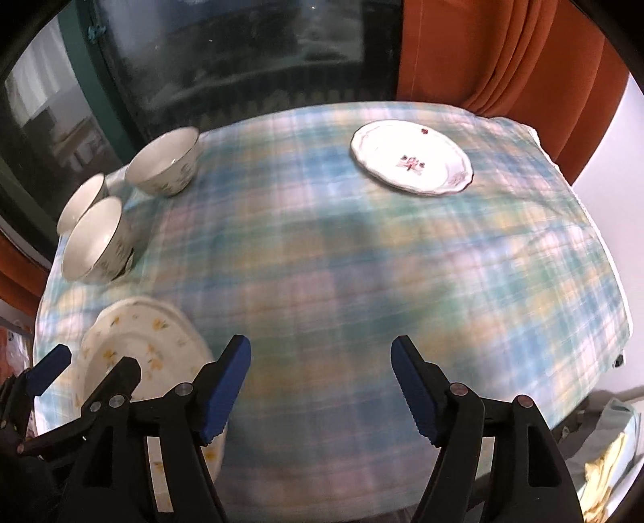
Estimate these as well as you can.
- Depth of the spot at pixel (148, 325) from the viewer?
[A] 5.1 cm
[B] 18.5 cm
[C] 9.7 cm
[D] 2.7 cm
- [B]
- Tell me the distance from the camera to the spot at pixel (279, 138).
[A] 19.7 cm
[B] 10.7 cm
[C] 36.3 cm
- [C]
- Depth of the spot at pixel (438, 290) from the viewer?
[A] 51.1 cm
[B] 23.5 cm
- [B]
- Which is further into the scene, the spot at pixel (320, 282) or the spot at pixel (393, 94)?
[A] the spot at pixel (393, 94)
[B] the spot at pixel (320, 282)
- [A]
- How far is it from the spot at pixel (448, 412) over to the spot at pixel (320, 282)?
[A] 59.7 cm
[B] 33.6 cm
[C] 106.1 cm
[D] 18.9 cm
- [D]
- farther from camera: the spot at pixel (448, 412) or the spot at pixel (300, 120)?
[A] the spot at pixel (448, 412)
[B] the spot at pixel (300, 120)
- [B]
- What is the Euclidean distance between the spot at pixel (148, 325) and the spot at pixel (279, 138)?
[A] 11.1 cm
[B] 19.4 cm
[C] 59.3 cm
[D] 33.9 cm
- [D]
